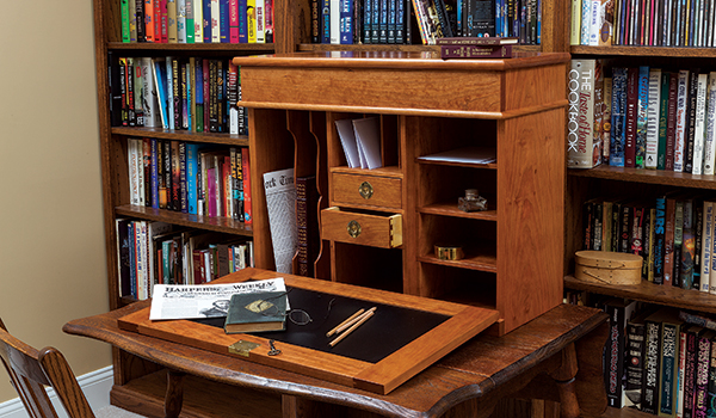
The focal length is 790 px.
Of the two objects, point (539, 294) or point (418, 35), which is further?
point (418, 35)

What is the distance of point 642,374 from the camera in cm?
205

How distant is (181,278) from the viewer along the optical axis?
2871 mm

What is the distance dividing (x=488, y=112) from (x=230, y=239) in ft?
4.82

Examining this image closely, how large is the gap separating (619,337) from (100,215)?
1.93m

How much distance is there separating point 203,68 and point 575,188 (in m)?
1.32

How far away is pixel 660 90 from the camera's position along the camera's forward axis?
6.29 ft

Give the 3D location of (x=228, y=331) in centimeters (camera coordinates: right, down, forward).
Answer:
(-26, 25, 161)

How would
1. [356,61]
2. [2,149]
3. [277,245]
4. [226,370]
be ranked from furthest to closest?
1. [2,149]
2. [277,245]
3. [356,61]
4. [226,370]

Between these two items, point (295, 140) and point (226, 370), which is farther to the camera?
point (295, 140)

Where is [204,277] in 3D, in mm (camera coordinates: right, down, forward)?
(-542, 243, 2803)

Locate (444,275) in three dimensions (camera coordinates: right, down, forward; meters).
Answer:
(0.21, 0.16, 1.97)

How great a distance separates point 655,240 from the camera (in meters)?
1.99

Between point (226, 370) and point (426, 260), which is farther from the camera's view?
point (426, 260)

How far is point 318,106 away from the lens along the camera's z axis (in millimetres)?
1852

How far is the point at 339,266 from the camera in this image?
6.58 ft

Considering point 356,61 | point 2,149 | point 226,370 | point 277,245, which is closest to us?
point 226,370

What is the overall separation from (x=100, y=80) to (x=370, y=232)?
1.51m

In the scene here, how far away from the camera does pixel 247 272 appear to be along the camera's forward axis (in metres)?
2.04

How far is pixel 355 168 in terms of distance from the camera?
1.91 meters

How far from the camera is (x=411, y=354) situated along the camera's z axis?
1464 mm

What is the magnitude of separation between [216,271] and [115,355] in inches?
24.4

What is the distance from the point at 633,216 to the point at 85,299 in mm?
2004
